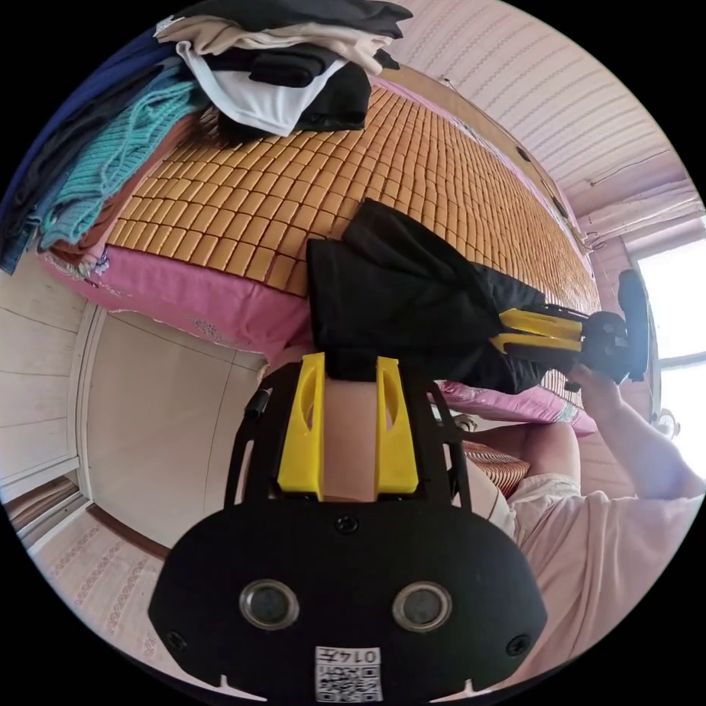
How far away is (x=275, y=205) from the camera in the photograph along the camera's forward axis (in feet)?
0.783

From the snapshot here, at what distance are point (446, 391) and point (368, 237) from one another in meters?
0.270

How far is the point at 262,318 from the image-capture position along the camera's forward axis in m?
0.250

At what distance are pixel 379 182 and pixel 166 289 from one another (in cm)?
36.2

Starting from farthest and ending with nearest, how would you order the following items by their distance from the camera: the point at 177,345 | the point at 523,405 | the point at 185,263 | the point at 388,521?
the point at 177,345
the point at 523,405
the point at 185,263
the point at 388,521

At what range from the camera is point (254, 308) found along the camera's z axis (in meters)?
0.241

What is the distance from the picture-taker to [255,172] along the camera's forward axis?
234 millimetres

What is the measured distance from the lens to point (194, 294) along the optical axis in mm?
222

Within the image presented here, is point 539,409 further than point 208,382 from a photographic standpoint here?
No

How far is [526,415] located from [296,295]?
0.579 metres

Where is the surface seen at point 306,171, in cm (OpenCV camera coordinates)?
(-7.2, -27.8, 25.6)

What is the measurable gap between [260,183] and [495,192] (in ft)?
2.111

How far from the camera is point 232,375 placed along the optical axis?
2.277ft

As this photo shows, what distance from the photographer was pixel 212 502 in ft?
2.001

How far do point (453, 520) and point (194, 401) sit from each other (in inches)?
33.64

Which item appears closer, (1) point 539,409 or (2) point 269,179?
(2) point 269,179

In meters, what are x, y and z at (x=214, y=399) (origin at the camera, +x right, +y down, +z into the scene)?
(-0.496, 0.163, 0.666)

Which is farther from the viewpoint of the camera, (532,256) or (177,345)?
(177,345)

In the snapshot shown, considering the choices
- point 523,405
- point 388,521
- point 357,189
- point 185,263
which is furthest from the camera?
point 523,405

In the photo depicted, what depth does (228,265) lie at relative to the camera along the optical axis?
0.216m

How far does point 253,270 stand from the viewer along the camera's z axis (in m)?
0.225

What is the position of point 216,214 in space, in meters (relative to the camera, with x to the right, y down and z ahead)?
(-0.180, -0.183, 0.215)

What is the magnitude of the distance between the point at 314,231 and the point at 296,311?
10.9 centimetres
